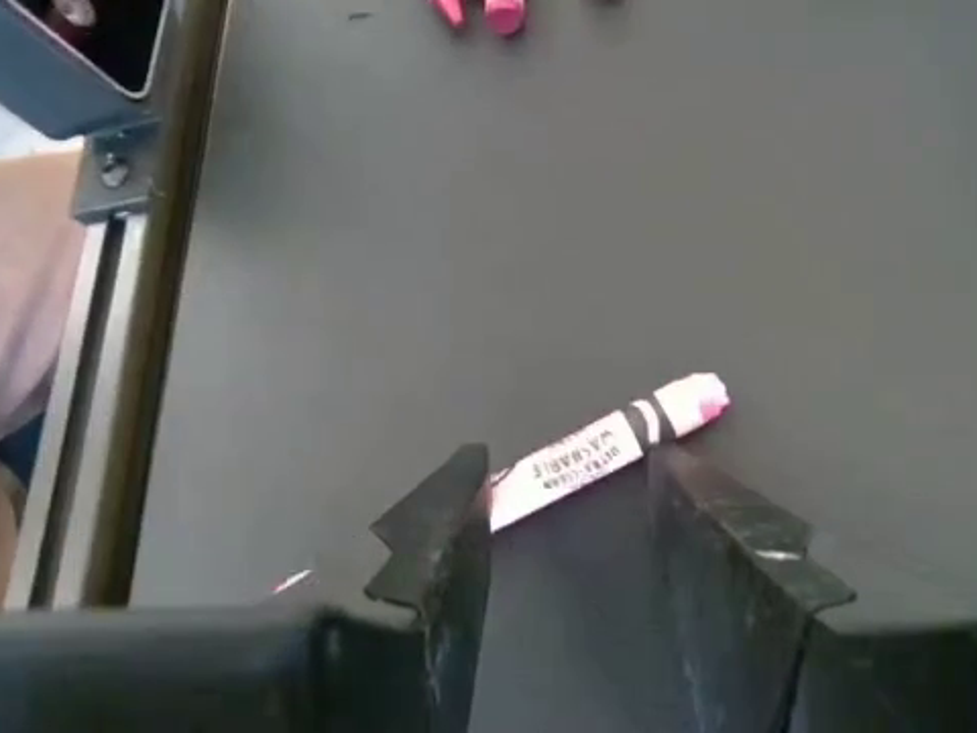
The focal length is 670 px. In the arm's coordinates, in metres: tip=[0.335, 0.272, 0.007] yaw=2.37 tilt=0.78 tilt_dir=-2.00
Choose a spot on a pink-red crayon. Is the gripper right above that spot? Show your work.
Pink-red crayon: pixel (601, 459)
Where the gripper would land: (585, 485)
Offset right in the picture ≈ 0.003 m
Offset up in the picture ≈ 0.004 m
Picture right, in the arm's axes = (cos(yaw), sin(yaw)) = (cos(2.37), sin(2.37)) = (-0.717, 0.697)
Picture up, in the arm's axes = (-sin(yaw), cos(yaw)) = (-0.697, -0.717)
Move = offset right * picture right + offset up * picture up = 0.003 * (-0.717, 0.697) + 0.004 * (-0.697, -0.717) = (-0.005, -0.001) m
New position = tip + move = (0.335, 0.272) + (-0.005, -0.001) = (0.330, 0.271) m
Length of the move = sqrt((-0.005)^2 + (-0.001)^2) = 0.005 m
Lined up (within 0.02 m)? 0.005 < 0.02, so yes
